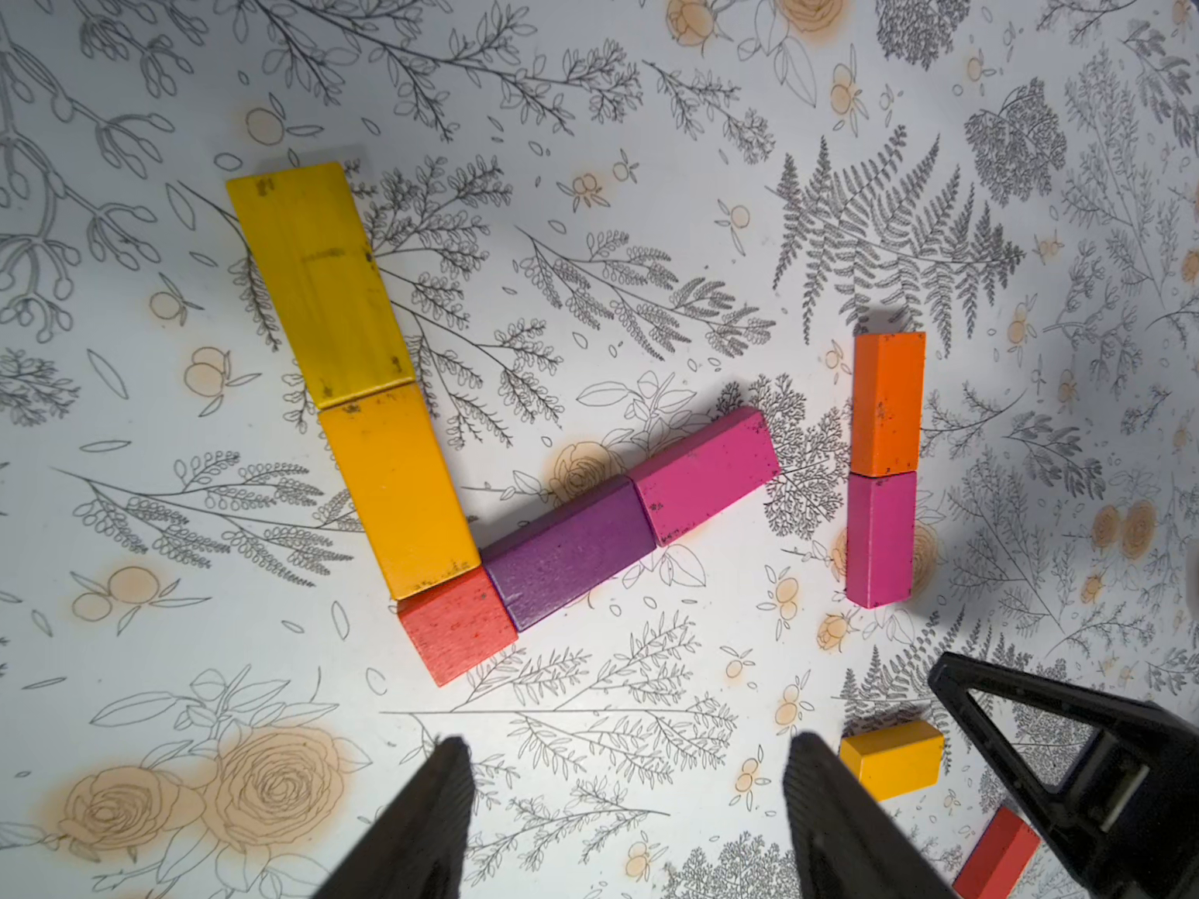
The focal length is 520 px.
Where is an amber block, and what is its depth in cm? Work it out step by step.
Position in the image: (400, 491)
Opposite edges: (366, 397), (440, 584)
Span in pixels = sqrt((440 - 366)^2 + (584 - 397)^2) = 201 px
Real span ≈ 6.0 cm
Distance = focal length * real span / span in pixels = 520 * 6.0 / 201 = 15.5 cm
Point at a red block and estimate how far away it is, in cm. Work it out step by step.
Position in the image: (458, 624)
Opposite edges: (437, 587), (480, 662)
Span in pixels = sqrt((480 - 437)^2 + (662 - 587)^2) = 86 px
Real span ≈ 3.0 cm
Distance = focal length * real span / span in pixels = 520 * 3.0 / 86 = 18.1 cm
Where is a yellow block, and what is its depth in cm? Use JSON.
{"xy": [322, 282], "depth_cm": 14.7}
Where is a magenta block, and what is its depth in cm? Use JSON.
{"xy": [704, 475], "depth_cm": 20.5}
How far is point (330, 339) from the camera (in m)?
0.150
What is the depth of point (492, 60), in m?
0.168
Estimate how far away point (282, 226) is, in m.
0.142
